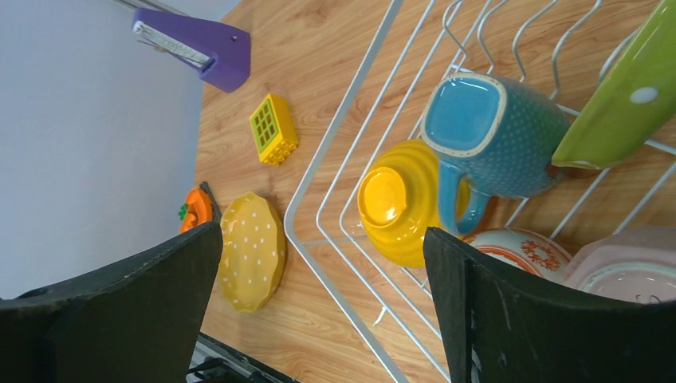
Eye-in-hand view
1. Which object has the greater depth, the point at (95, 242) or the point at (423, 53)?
point at (95, 242)
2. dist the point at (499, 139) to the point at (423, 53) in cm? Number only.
23.5
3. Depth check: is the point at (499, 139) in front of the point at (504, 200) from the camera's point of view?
Yes
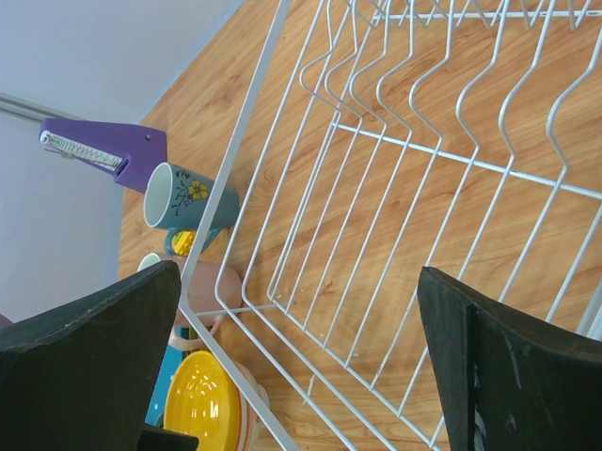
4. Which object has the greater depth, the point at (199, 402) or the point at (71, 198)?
point at (71, 198)
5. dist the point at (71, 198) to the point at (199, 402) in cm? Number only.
64.2
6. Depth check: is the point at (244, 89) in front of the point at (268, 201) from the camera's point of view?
No
